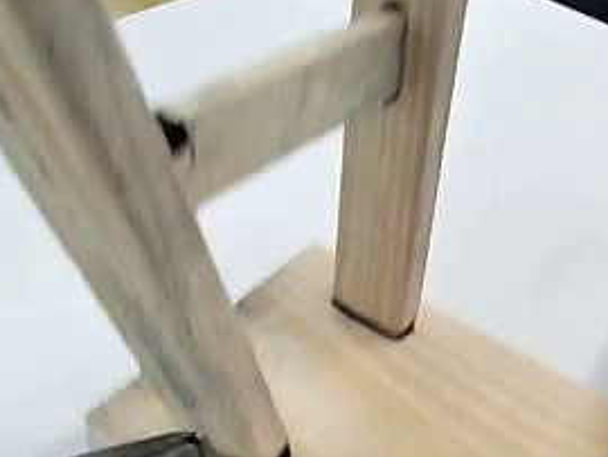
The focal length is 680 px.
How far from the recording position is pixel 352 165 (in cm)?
25.6

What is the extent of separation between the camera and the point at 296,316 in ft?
0.940

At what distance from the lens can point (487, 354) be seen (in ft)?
0.916

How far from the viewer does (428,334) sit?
0.286 m

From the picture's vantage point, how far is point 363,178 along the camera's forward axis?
0.840ft

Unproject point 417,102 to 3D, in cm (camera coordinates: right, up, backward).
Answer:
(3.7, 3.9, -22.8)

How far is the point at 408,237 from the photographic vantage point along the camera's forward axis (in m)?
0.259

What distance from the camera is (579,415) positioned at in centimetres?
25.7

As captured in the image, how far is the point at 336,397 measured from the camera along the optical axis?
0.254 metres

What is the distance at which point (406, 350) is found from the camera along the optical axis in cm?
27.7

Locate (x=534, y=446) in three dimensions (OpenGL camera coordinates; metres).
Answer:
(0.088, -0.082, -0.242)
